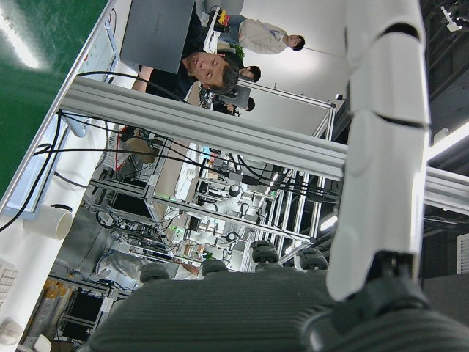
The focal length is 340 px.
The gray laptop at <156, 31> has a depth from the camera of 1.207 m.
